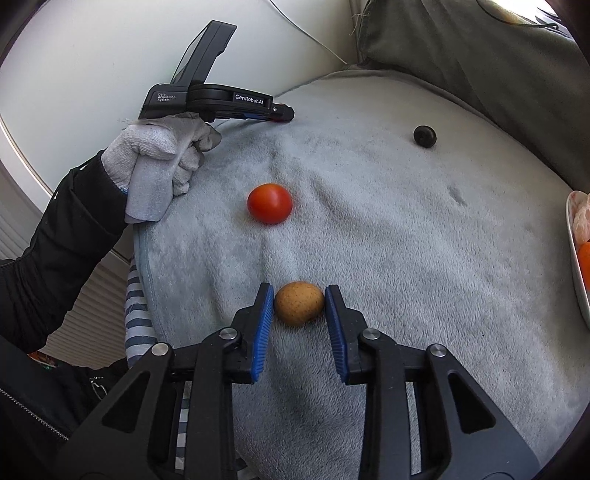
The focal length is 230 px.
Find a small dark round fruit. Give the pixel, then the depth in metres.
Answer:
(424, 136), 0.188 metres

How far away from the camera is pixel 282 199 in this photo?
162 millimetres

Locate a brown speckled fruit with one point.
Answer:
(298, 303)

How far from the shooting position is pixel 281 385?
10.2cm

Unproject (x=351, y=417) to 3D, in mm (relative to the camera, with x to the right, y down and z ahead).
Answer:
(28, 94, 85)

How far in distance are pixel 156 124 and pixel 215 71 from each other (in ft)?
0.539

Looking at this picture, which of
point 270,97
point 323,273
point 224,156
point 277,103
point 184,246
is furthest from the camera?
point 277,103

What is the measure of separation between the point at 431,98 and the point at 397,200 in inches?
9.17

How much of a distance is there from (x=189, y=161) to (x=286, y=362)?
0.645ft

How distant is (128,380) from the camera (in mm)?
47

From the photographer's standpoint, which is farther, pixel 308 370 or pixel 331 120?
pixel 331 120

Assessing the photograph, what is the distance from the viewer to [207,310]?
0.137m

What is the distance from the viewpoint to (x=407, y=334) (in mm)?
105

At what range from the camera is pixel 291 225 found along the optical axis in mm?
166

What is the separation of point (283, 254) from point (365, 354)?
9.0 centimetres

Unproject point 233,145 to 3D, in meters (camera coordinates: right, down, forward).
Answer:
(-0.075, -0.105, 0.251)

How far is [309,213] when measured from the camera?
16.9 centimetres

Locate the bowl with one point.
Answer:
(579, 288)

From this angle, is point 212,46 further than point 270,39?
No

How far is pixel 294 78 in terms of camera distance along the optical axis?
330mm
